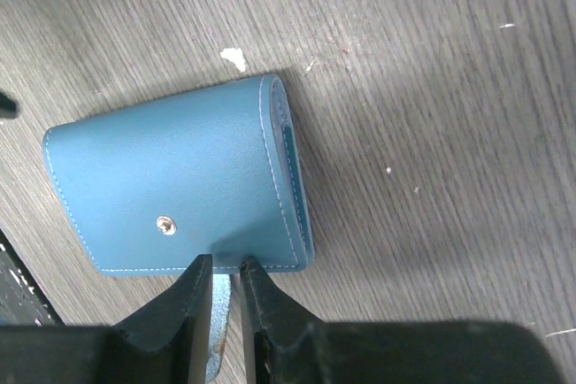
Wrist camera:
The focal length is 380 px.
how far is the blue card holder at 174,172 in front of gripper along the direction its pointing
About 0.021 metres.
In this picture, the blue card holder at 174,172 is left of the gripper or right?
I'm going with left.
